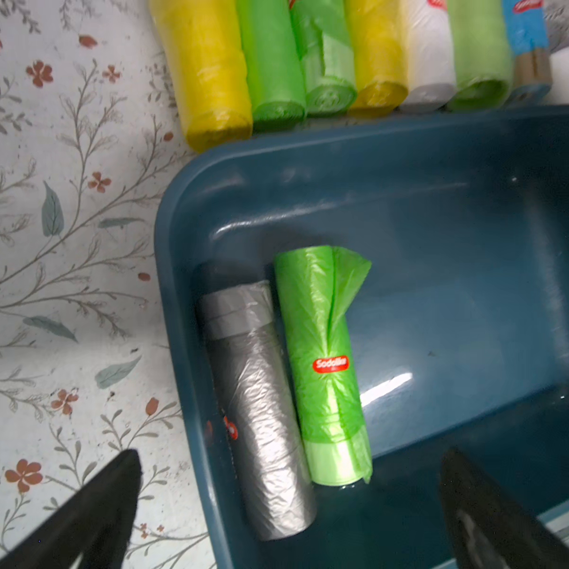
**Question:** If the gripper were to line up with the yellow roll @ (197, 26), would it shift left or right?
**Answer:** left

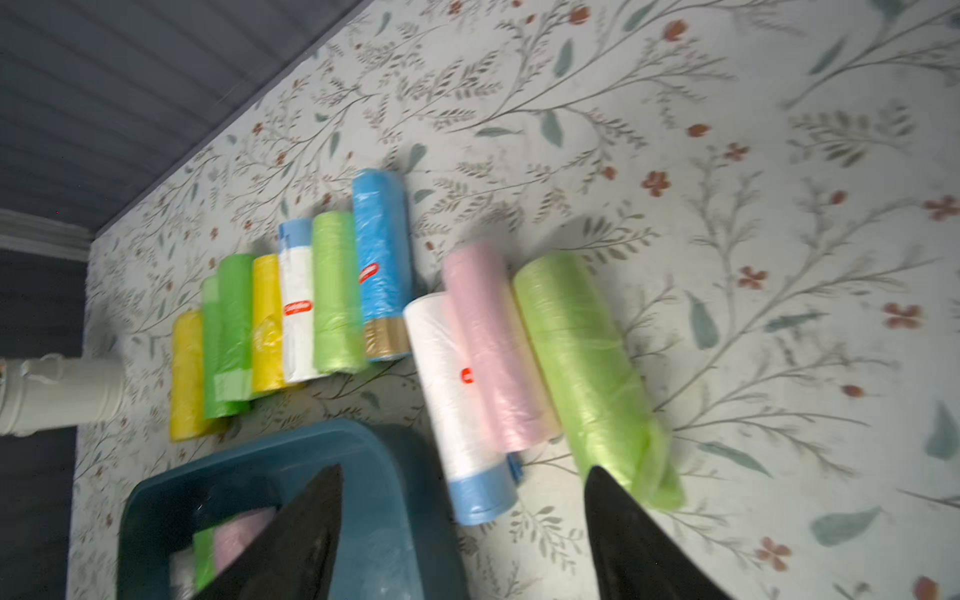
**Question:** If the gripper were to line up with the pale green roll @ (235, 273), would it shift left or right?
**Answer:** left

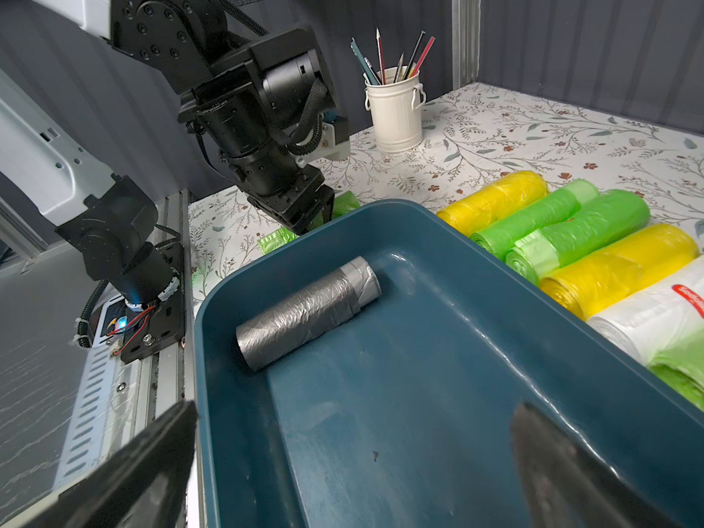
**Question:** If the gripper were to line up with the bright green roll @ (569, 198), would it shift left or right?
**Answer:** right

